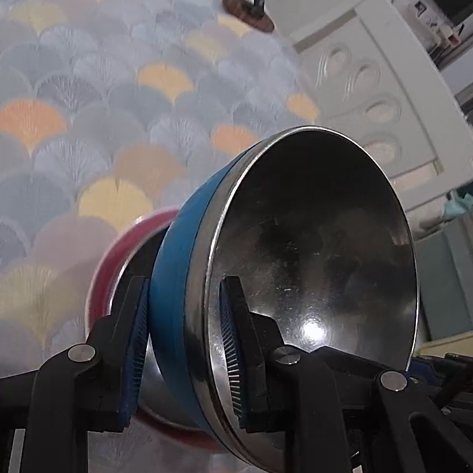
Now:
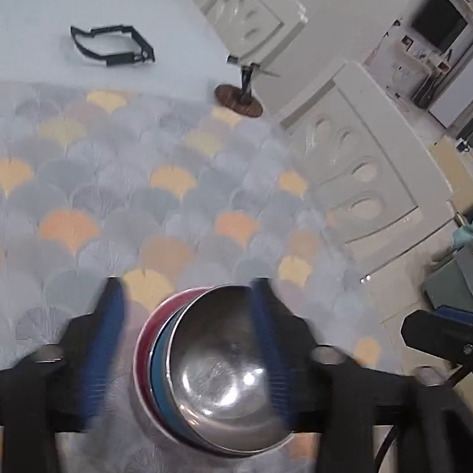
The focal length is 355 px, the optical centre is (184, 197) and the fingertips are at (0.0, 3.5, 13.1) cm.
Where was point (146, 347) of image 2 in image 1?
[109, 280]
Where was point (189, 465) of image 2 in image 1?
[155, 443]
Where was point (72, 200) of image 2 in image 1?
[38, 89]
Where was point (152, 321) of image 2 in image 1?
[120, 245]
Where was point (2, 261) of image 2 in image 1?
out of view
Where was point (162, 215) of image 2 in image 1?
[148, 118]
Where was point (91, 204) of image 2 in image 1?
[61, 95]
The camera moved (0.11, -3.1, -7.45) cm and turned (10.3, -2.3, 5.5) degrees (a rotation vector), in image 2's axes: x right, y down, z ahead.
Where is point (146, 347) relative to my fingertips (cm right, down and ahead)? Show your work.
In image 1: (109, 280)
Lens distortion: significant, but it mostly cancels in the depth
Without the rotation = (109, 280) rotated by (-10.3, 2.3, -5.5) degrees = (131, 357)
Disparity in x = 131 - 146 = -15 px
Pixels from centre = 131 - 184 = -53 px
Depth = (focal length * move right - pixels from centre * move ahead) / disparity = (355 * 0.11 - (-53) * (-7.45)) / (-15) = (39.05 - 394.85) / (-15) = -355.8 / (-15) = 23.7 cm
Right of the camera ~ -2.7 cm
Down from the camera ~ 10.8 cm
Offset = (right, down, depth) - fingertips = (-2.7, 10.8, 23.7) - (0.0, 3.5, 13.1) = (-2.7, 7.3, 10.6) cm
Would closing now pinch that exact spot? no
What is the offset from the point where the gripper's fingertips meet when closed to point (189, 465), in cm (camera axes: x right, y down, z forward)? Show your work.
In image 1: (155, 443)
Lens distortion: too large to triangulate
Depth by eye ~ 23.6 cm
Right of the camera ~ 0.5 cm
Down from the camera ~ 22.5 cm
Offset = (right, down, depth) - fingertips = (0.5, 22.5, 23.6) - (0.0, 3.5, 13.1) = (0.5, 19.0, 10.5) cm
Would closing now pinch that exact spot? no
